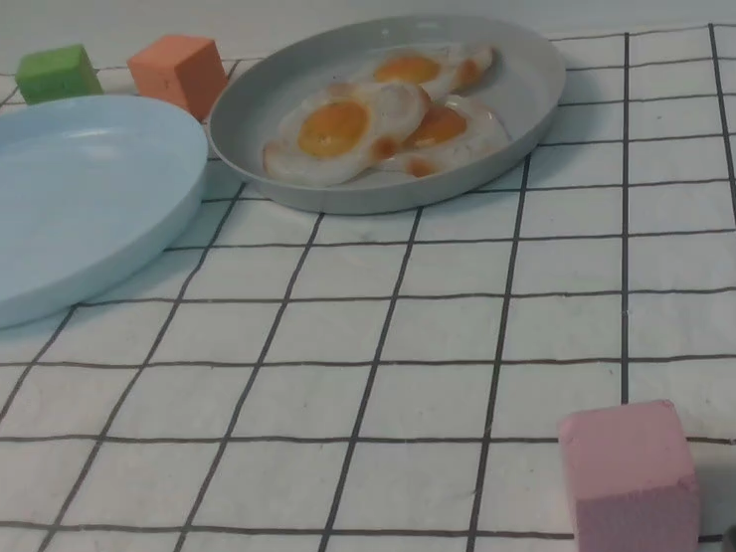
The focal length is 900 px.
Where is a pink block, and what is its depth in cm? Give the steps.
Pixel: (631, 483)
Endpoints: (567, 494), (696, 476)
Size in the image = √((696 - 567)² + (494 - 476)²) = 130 px
Actual size ≈ 3.5 cm
Depth = focal length × actual size / size in the image = 900 × 3.5 / 130 = 24.2 cm
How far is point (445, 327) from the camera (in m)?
0.358
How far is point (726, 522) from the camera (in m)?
0.274
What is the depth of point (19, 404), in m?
0.355
